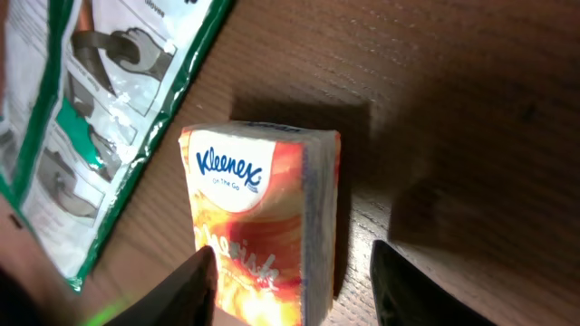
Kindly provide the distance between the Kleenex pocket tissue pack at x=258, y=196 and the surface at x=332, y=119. The estimated distance from the surface at x=332, y=119 to the Kleenex pocket tissue pack at x=258, y=196 is 0.038 m.
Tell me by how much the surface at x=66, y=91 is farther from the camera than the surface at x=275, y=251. Measured from the camera, the surface at x=66, y=91 sits behind the surface at x=275, y=251 by 0.061 m.
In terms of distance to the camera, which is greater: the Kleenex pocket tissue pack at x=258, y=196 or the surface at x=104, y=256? Of the Kleenex pocket tissue pack at x=258, y=196 and the surface at x=104, y=256, the more remote from the camera is the surface at x=104, y=256.
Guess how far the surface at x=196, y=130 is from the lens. The surface at x=196, y=130 has a depth from the camera of 0.094 m.
